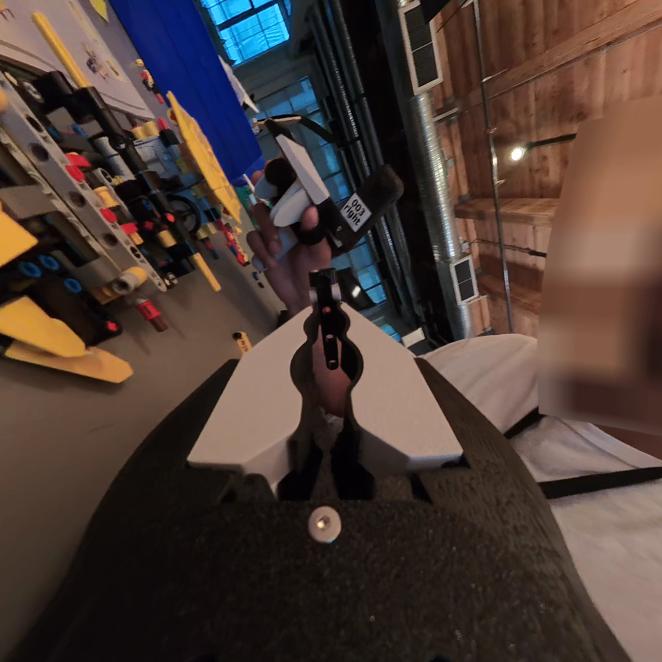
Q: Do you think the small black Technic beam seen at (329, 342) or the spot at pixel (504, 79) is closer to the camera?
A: small black Technic beam seen at (329, 342)
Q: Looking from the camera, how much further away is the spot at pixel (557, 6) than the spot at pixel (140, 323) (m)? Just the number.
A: 2.05
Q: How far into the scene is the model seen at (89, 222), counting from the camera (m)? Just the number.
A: 0.11
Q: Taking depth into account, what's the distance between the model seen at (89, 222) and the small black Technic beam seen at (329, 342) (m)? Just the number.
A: 0.11
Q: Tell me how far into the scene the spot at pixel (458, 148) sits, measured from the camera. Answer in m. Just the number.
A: 3.92
